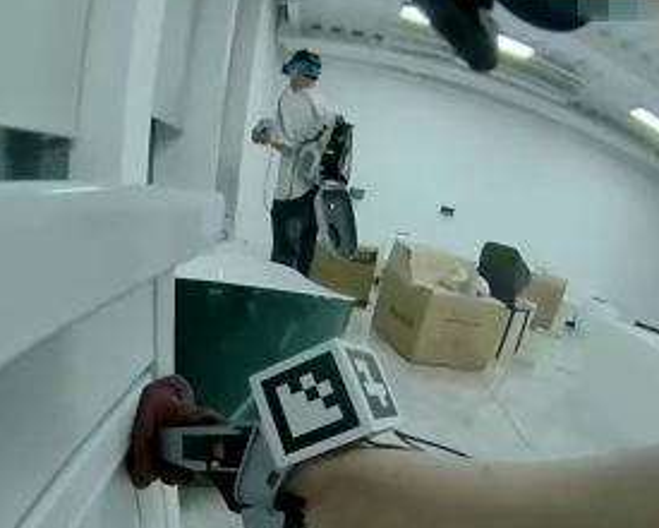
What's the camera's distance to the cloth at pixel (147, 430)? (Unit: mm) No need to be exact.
250

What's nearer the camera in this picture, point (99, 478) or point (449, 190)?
point (99, 478)

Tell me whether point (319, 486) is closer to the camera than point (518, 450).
Yes.

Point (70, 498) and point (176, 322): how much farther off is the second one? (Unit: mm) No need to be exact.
360

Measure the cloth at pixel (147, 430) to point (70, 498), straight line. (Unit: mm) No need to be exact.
106

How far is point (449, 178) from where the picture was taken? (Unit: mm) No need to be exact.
4309

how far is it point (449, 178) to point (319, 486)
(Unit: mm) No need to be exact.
4489

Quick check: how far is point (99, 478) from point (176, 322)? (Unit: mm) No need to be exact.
335

